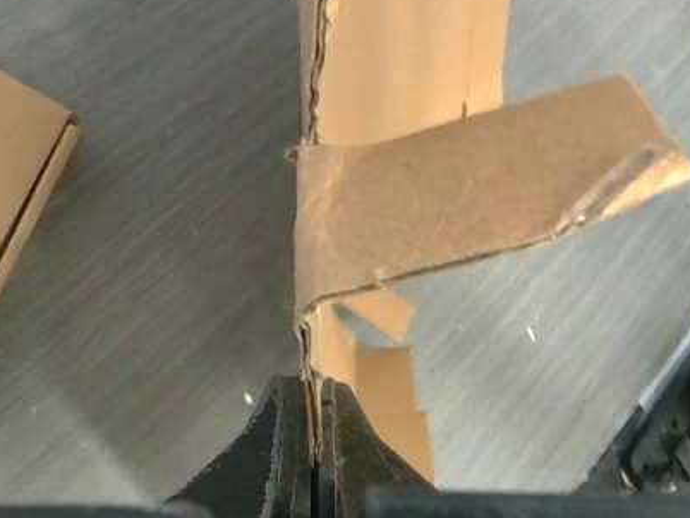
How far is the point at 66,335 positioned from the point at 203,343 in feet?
0.20

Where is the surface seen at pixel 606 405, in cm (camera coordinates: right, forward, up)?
(17.1, 43.8, -9.6)

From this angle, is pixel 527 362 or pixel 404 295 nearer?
pixel 404 295

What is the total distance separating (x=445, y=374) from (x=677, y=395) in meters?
0.19

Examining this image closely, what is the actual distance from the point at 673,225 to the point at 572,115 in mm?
469

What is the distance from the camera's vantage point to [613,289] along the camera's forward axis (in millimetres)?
455

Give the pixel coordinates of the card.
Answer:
(411, 12)

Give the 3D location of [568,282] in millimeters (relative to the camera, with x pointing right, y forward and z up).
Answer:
(143, 435, -15)

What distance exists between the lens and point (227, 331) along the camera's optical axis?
320 millimetres

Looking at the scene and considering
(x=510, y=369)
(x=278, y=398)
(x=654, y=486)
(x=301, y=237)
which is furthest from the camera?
(x=654, y=486)

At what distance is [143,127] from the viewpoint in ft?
1.03

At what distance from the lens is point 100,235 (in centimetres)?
29.8

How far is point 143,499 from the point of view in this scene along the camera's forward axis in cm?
29.0

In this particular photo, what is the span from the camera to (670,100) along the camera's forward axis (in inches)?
20.01

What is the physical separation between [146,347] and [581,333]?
27.6cm

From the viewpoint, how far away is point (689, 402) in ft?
1.52

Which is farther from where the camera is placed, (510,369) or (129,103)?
(510,369)

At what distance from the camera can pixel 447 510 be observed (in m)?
0.03
